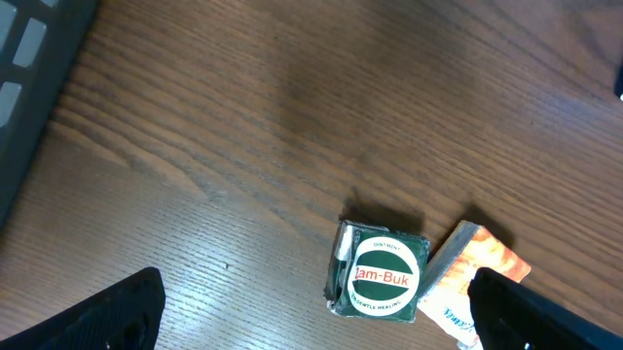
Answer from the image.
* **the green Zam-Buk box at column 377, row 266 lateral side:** right
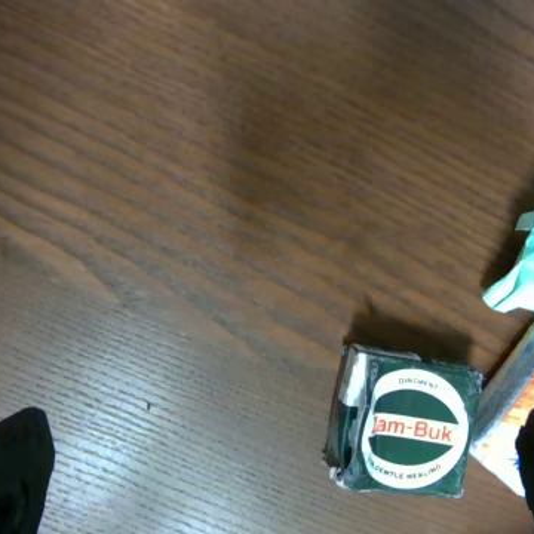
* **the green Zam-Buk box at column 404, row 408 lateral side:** right
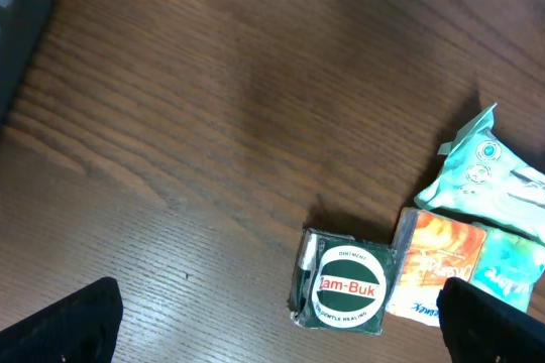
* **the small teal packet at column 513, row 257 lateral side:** right
